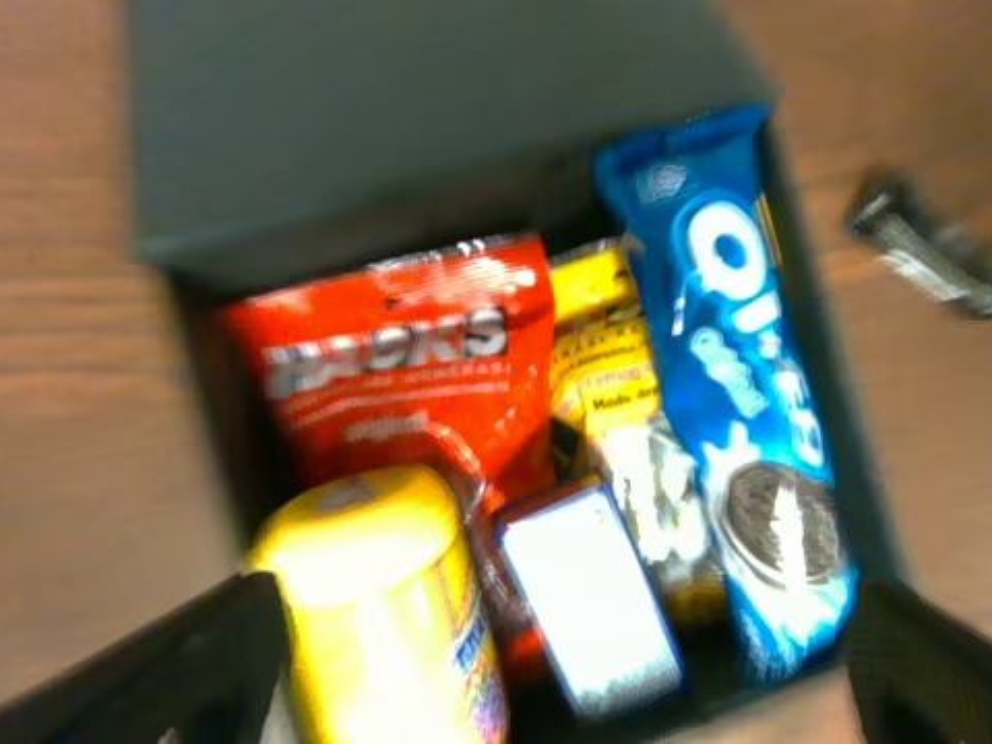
* **the Oreo packet at x=680, y=178 sideways correction:** right: 0.037 m
* **Tool tip up/down in camera frame to the Oreo packet at x=680, y=178:** up
* **the Oreo packet at x=680, y=178 forward separation from fingertips along the approach axis:** 0.134 m
